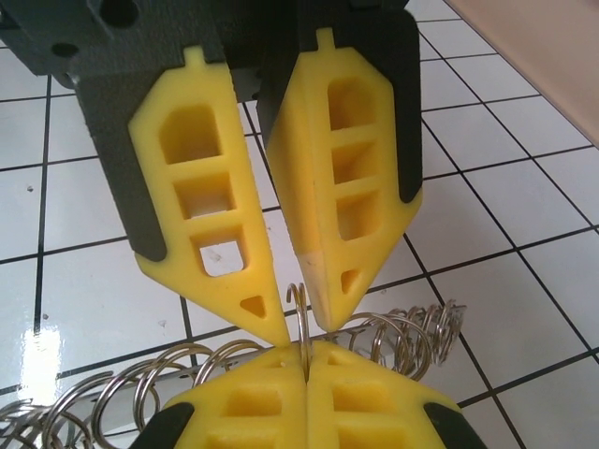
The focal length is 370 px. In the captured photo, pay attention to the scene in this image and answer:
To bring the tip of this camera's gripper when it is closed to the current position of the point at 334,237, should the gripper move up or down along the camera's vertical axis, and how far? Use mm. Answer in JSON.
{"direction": "up", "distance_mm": 32}

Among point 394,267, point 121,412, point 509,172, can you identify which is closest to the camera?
point 121,412

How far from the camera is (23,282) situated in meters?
0.275

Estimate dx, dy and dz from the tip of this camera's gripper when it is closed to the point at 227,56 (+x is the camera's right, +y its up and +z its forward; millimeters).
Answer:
(-21, 81, 6)

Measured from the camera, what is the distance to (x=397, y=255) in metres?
0.327

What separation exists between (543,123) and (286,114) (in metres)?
0.495

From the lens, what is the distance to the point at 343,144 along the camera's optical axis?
0.079 meters

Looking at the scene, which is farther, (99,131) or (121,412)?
(121,412)

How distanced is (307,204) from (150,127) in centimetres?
3.8

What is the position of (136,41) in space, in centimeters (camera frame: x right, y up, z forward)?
(-2.9, 3.3, 6.5)

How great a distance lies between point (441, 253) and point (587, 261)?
0.478ft

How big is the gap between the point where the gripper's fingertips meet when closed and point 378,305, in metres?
0.216

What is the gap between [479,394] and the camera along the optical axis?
26.7 centimetres

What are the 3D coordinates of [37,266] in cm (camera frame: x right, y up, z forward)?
(-20.2, -2.9, 28.3)

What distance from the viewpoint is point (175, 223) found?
72 mm

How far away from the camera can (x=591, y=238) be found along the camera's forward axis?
36.4 centimetres

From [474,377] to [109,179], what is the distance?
0.290 m

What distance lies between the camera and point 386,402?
0.069 m

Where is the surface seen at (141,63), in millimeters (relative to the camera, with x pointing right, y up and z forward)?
(-28, 30, 65)

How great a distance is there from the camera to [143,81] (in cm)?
6.6

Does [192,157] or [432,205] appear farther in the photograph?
[432,205]

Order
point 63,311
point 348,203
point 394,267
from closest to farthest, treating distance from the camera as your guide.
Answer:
point 348,203 < point 63,311 < point 394,267

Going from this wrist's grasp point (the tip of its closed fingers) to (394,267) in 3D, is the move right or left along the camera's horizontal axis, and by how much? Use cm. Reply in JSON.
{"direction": "right", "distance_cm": 8.0}

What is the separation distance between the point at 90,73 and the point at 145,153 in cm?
1.6

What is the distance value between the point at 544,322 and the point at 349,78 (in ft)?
1.050

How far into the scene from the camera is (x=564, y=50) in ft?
1.628

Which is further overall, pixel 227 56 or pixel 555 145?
pixel 555 145
